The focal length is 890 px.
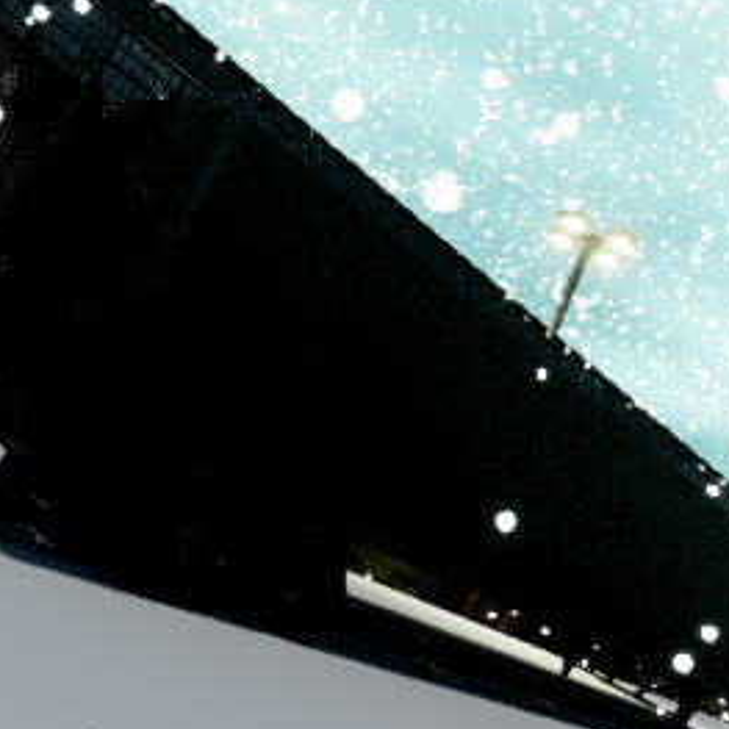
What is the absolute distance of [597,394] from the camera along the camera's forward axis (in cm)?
1070

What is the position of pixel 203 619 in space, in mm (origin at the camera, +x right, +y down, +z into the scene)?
(-1284, 2046, 7262)

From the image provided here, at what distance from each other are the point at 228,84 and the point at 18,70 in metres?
4.39

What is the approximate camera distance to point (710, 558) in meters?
13.5

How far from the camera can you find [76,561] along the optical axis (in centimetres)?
723

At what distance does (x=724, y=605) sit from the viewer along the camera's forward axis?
1410 cm

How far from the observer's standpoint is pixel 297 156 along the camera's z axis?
726 cm

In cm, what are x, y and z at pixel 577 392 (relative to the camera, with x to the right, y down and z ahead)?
(255, 31, 1045)

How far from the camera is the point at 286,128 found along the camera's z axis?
7.20 meters

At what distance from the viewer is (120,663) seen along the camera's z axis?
4.89 m

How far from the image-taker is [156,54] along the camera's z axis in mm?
16380

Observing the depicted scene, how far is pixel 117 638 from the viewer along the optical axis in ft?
17.6

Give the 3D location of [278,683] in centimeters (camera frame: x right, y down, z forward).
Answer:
(-58, 218, 619)
